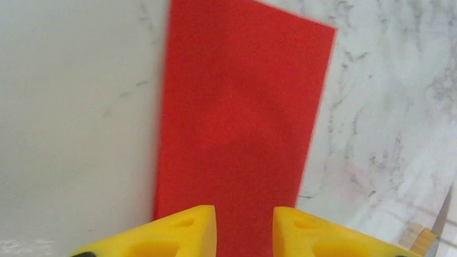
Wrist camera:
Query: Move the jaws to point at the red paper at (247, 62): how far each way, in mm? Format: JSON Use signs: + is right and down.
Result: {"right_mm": 0, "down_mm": -31}
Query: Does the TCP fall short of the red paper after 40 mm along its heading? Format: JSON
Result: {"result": true}
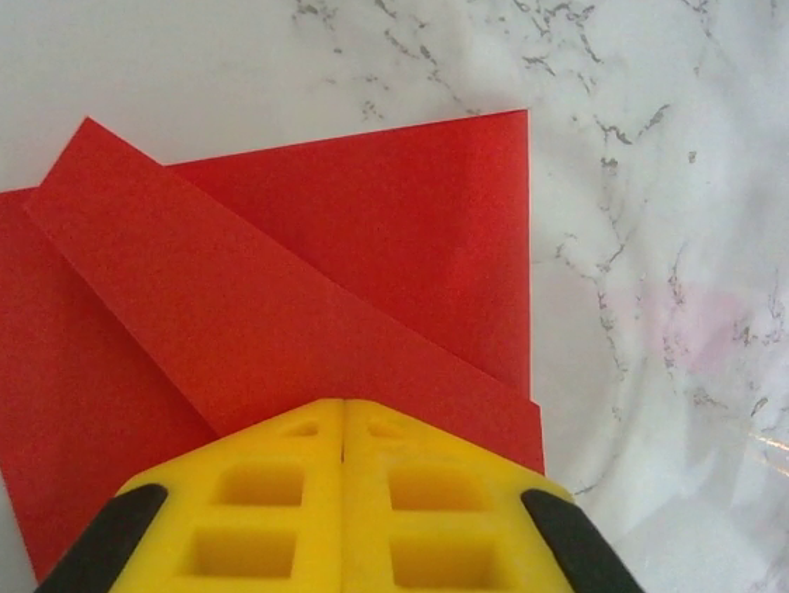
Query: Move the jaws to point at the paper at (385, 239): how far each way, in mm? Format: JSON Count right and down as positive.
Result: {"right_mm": 7, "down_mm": -31}
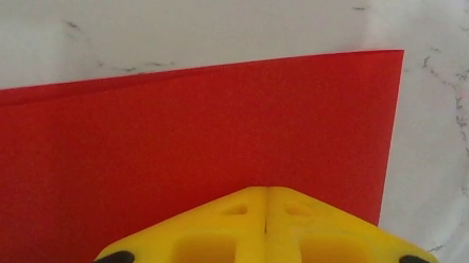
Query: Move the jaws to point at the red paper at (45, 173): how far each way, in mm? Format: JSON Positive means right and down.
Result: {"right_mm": -35, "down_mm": -28}
